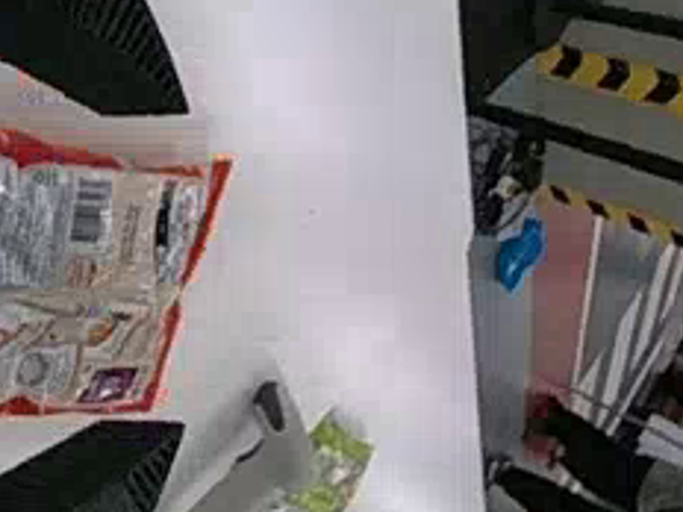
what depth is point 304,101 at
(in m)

0.470

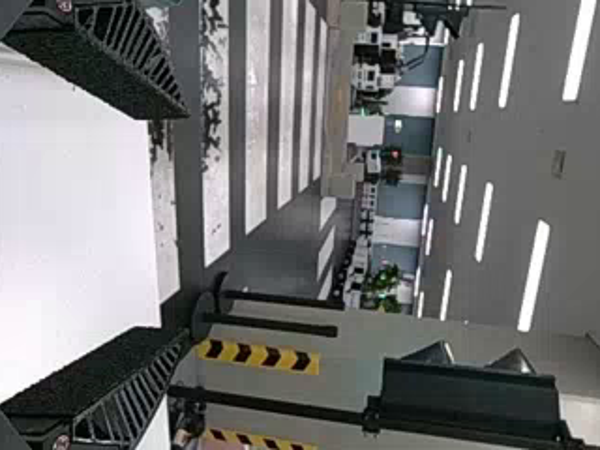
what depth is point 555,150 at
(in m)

3.688

